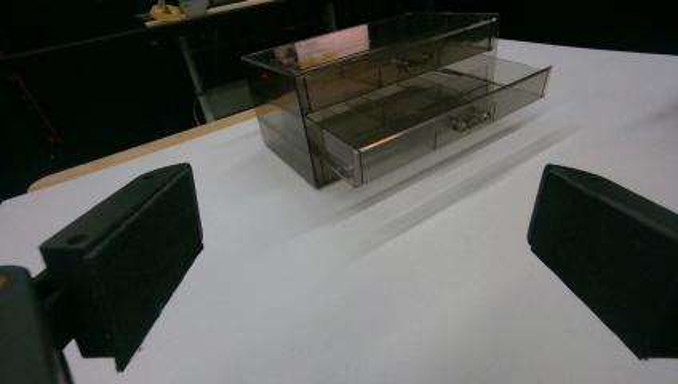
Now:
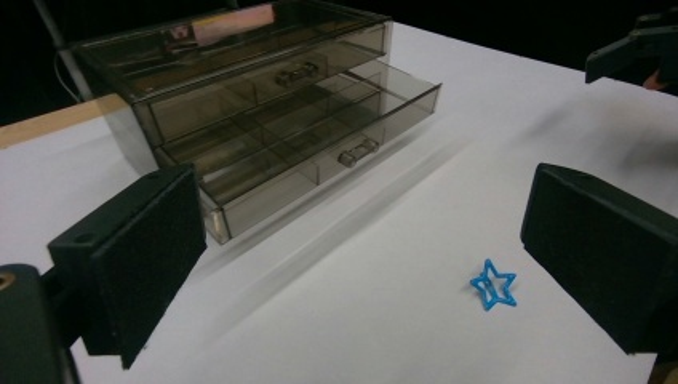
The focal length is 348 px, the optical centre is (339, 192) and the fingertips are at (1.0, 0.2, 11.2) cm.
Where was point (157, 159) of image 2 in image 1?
[304, 124]
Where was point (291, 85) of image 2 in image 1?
[411, 70]
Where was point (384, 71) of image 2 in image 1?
[491, 63]
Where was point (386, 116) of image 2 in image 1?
[497, 91]
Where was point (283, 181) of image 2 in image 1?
[406, 137]
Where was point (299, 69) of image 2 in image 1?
[417, 57]
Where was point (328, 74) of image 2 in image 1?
[440, 63]
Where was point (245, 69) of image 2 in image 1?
[374, 55]
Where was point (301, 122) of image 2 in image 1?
[416, 107]
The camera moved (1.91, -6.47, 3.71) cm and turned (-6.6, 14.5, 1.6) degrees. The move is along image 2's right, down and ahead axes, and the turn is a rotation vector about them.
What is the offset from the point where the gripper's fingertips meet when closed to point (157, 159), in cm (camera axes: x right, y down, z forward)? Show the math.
Match in image 1: (304, 124)
Lens distortion: small
Without the rotation = (304, 124) rotated by (6.6, -14.5, -1.6) degrees = (205, 78)
Shift in y = 78 - 159 = -81 px
Pixels from centre = 78 - 192 = -114 px
Depth = (focal length * move down - pixels from centre * move ahead) / shift = (348 * (-6.47) - (-114) * 3.71) / (-81) = (-2251.56 - (-422.94)) / (-81) = -1828.62 / (-81) = 22.6 cm
Right of the camera = (x - centre x) * depth / focal length = (157 - 339) * 22.6 / 348 = -11.8 cm
Down from the camera = (y - centre y) * depth / focal length = (159 - 192) * 22.6 / 348 = -2.1 cm
Offset = (right, down, depth) - fingertips = (-11.8, -2.1, 22.6) - (1.0, 0.2, 11.2) = (-12.8, -2.3, 11.4) cm
Between the fingers? no
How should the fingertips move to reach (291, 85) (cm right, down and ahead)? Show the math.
Match in image 1: (411, 70)
Lens distortion: small
Without the rotation = (411, 70) rotated by (6.6, -14.5, -1.6) degrees = (319, 25)
Shift in y = 25 - 85 = -60 px
Pixels from centre = 25 - 192 = -167 px
Depth = (focal length * move down - pixels from centre * move ahead) / shift = (348 * (-6.47) - (-167) * 3.71) / (-60) = (-2251.56 - (-619.57)) / (-60) = -1631.99 / (-60) = 27.2 cm
Right of the camera = (x - centre x) * depth / focal length = (291 - 339) * 27.2 / 348 = -3.8 cm
Down from the camera = (y - centre y) * depth / focal length = (85 - 192) * 27.2 / 348 = -8.4 cm
Offset = (right, down, depth) - fingertips = (-3.8, -8.4, 27.2) - (1.0, 0.2, 11.2) = (-4.8, -8.6, 16.0) cm
Between the fingers? no
